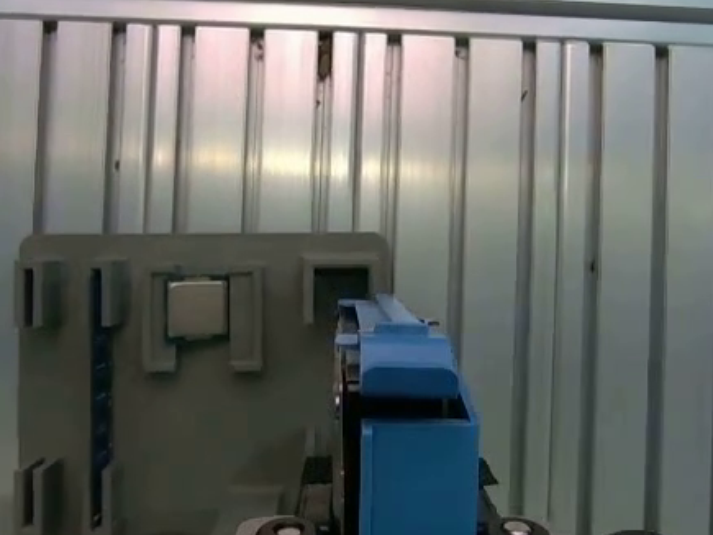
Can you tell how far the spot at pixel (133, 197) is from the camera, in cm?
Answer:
37.1 cm.
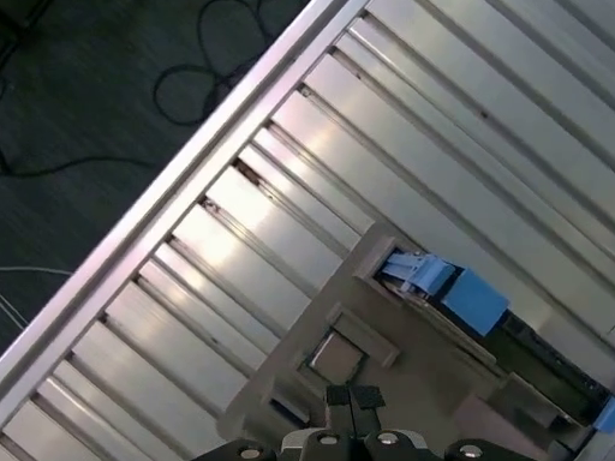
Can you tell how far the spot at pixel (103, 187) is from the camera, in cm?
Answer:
121.9 cm.
